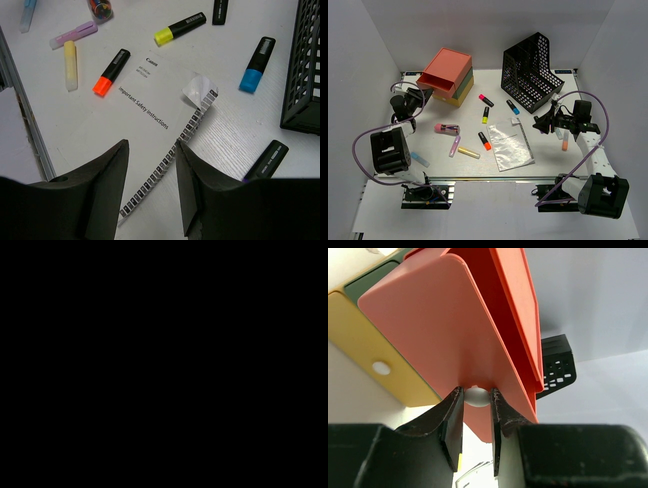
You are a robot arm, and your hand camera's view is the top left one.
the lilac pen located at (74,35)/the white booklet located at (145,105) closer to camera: The white booklet
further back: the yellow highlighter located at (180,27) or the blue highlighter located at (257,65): The yellow highlighter
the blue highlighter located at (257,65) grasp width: 0.026 m
